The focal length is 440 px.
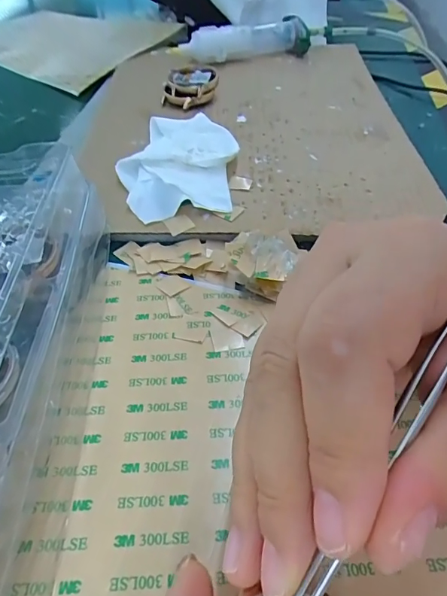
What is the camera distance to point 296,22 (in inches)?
18.02

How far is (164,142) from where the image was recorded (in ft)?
1.008

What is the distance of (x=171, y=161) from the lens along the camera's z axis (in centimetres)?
29.7

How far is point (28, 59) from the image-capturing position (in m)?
0.519

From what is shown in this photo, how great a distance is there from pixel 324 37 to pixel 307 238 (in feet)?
1.074

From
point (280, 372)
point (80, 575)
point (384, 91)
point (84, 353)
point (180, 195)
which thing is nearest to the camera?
point (280, 372)

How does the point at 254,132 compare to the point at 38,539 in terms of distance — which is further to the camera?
the point at 254,132

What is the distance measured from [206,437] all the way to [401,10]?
675 mm

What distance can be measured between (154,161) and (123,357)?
14.7 cm

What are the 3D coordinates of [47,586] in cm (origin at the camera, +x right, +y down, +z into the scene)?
(-5.9, 9.6, 14.5)

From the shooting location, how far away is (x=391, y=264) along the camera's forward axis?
0.339 ft

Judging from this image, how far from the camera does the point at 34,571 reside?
148 millimetres

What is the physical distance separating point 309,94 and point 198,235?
0.701 feet

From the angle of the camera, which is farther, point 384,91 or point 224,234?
point 384,91

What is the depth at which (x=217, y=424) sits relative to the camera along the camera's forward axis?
0.186 metres

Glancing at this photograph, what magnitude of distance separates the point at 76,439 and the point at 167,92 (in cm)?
30.7

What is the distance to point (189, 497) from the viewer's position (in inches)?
6.53

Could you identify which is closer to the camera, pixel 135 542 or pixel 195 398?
pixel 135 542

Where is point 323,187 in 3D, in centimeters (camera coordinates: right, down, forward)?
(6.6, -7.4, 29.0)

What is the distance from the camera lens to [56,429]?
0.184m

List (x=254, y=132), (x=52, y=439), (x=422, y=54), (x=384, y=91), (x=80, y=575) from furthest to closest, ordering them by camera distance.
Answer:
(x=422, y=54) → (x=384, y=91) → (x=254, y=132) → (x=52, y=439) → (x=80, y=575)

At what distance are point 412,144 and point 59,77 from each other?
1.188 ft

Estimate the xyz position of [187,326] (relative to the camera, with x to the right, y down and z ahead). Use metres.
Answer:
(-0.018, 0.015, 0.220)
